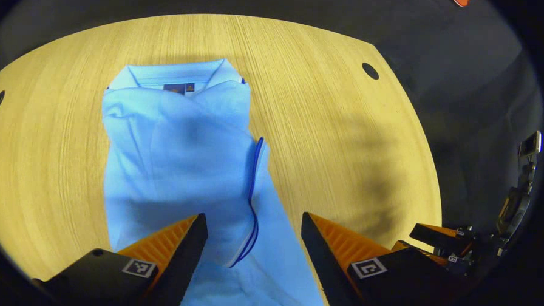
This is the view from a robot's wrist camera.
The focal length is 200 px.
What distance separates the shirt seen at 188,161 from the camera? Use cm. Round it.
approx. 19 cm
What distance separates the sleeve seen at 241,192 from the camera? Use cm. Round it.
approx. 20 cm
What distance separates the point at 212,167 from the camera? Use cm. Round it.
approx. 20 cm
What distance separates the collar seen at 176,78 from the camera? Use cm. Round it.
approx. 21 cm
